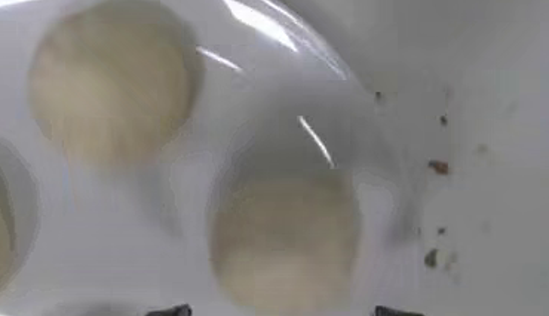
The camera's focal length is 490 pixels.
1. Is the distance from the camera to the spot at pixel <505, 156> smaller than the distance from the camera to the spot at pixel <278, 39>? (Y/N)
N
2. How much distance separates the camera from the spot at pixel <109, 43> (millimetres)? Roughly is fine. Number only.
249
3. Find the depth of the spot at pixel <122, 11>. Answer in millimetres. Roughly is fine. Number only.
263
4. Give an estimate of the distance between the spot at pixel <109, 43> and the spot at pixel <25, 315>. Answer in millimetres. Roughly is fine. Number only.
153
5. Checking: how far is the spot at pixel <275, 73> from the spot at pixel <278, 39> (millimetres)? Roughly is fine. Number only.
18
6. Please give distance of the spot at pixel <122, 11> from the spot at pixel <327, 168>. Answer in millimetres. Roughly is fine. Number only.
141
